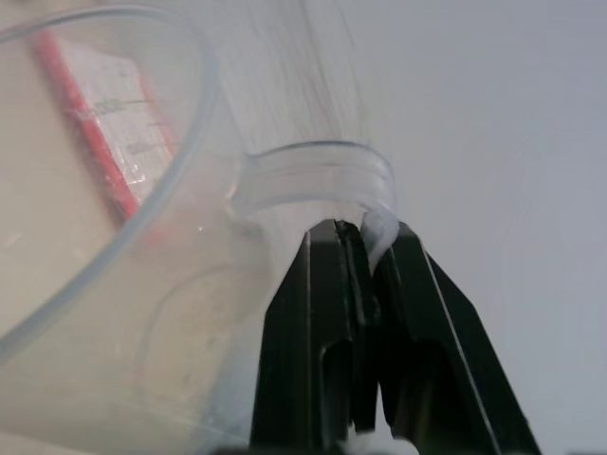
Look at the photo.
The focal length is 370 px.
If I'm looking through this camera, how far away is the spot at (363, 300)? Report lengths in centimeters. 6 cm
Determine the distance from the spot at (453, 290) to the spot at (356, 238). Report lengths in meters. 0.02 m
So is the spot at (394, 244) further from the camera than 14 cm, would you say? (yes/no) no
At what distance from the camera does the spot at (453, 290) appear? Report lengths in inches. 3 in
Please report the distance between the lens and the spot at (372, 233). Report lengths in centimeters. 8 cm
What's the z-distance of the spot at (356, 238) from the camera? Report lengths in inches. 3 in
